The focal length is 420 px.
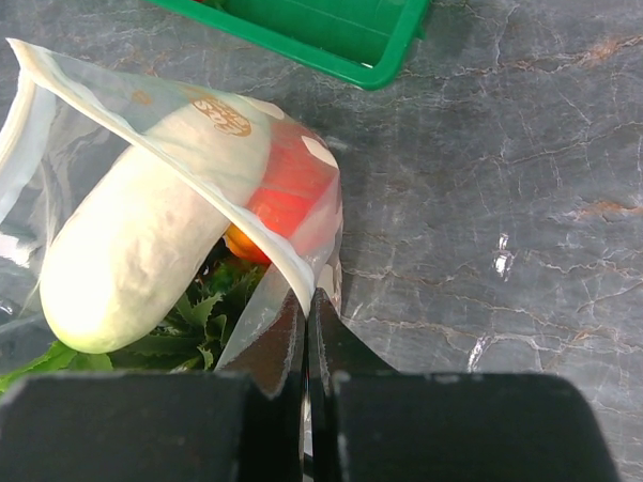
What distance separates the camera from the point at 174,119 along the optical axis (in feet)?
0.433

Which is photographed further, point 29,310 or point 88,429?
point 29,310

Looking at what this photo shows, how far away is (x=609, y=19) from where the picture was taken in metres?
0.263

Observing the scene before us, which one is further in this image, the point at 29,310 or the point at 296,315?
the point at 29,310

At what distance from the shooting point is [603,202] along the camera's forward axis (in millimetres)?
276

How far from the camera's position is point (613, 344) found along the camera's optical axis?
0.285m

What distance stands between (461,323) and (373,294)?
7.0 centimetres

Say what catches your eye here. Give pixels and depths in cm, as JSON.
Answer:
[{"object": "white oblong vegetable", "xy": [146, 248], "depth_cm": 15.9}, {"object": "zip strip", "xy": [278, 257], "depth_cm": 12.0}]

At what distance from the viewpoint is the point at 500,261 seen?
0.303m

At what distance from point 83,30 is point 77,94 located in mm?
383

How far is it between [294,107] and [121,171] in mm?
209

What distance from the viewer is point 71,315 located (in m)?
0.154

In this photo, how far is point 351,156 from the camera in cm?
33.1

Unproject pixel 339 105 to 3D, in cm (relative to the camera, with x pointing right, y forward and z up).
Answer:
(1.4, 32.9, 10.7)

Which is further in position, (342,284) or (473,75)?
(342,284)

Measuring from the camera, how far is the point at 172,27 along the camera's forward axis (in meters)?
0.373

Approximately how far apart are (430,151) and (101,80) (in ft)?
0.786

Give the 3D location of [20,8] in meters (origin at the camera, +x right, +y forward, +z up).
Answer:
(-0.319, 0.433, 0.248)
